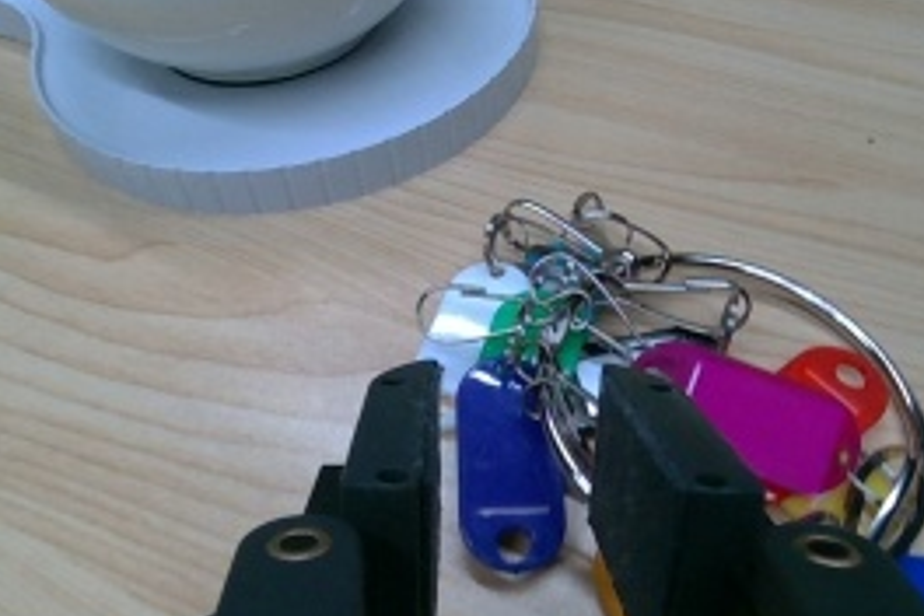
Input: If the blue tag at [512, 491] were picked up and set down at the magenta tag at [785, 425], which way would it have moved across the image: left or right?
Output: right
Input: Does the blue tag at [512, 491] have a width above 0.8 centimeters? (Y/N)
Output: Y
